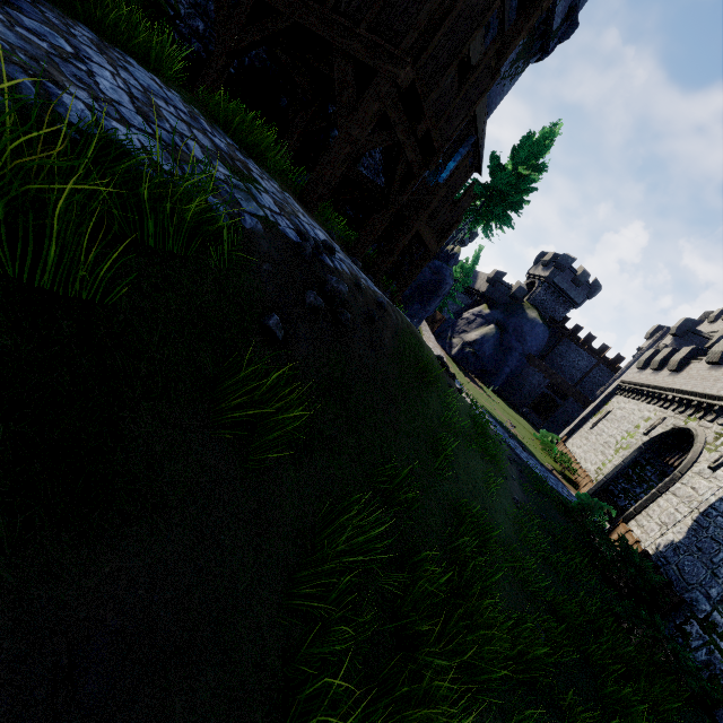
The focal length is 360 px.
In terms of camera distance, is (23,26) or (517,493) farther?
(517,493)

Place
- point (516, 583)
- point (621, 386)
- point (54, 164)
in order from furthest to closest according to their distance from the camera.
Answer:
point (621, 386) → point (516, 583) → point (54, 164)

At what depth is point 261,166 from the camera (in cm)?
541

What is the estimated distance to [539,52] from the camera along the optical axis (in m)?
30.2

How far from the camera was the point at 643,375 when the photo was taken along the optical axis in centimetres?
2814

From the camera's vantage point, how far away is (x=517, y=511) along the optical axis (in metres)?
10.6

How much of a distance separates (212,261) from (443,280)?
2583cm

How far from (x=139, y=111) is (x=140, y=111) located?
0.07 ft

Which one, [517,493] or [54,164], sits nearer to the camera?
[54,164]

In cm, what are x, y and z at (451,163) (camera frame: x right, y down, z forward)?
(632, -1395, 2544)

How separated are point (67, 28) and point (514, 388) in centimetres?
4443

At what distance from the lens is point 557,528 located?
12.9 meters

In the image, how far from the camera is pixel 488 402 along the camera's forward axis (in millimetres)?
30094

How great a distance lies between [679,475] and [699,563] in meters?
5.24

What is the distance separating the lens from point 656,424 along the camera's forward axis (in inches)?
843

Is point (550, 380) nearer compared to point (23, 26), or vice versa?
point (23, 26)

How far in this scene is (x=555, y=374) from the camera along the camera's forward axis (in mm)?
40688

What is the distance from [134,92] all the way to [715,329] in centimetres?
5609

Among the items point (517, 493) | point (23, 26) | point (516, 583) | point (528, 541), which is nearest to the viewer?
point (23, 26)

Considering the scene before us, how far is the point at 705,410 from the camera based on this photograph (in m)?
18.2

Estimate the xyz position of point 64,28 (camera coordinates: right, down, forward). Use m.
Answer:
(-2.62, -2.94, 3.20)

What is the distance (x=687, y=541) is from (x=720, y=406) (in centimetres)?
784

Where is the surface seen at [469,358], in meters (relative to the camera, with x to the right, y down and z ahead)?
(12.03, -0.31, 40.31)
